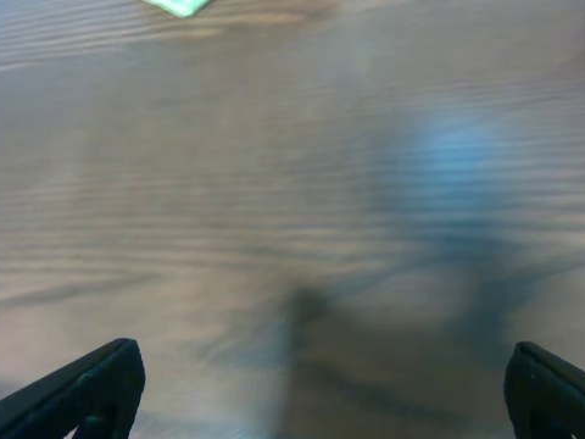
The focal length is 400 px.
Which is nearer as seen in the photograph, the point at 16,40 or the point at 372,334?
the point at 372,334

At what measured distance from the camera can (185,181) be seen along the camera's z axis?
23.4 centimetres

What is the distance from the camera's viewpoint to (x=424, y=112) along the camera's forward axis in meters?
0.215

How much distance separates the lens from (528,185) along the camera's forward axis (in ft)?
0.602

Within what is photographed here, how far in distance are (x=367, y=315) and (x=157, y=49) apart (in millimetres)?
241

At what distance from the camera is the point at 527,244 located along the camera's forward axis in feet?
0.565

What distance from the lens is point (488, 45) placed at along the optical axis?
225mm

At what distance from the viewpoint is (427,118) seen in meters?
0.213

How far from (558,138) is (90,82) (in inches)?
11.97

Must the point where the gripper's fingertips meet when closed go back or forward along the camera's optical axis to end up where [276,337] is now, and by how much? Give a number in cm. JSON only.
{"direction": "forward", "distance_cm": 8.8}

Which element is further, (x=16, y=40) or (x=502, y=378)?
(x=16, y=40)

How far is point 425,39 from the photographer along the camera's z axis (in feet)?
0.780

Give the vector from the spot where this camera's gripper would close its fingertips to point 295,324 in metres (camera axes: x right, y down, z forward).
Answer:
(-0.004, 0.015, 0.088)

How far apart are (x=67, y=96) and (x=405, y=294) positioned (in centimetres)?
27.1

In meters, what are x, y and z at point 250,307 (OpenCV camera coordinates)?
(-0.020, 0.042, 0.192)

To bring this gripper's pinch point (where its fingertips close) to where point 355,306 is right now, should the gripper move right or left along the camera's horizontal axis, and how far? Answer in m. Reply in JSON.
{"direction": "right", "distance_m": 0.023}

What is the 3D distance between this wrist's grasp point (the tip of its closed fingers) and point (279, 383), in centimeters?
8.9

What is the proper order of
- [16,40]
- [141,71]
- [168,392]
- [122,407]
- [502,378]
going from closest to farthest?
1. [122,407]
2. [502,378]
3. [168,392]
4. [141,71]
5. [16,40]

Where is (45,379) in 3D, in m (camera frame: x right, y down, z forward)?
(-0.044, 0.029, 0.074)

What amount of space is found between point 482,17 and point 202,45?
186 millimetres

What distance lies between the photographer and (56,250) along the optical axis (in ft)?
0.772

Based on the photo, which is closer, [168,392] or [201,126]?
[168,392]

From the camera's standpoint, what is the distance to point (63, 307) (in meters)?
0.218

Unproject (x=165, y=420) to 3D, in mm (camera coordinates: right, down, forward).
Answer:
(-57, 90, 180)

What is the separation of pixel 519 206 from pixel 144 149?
21.6 cm

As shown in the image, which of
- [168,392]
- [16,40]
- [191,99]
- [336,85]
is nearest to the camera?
[168,392]

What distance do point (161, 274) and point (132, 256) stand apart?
0.074 feet
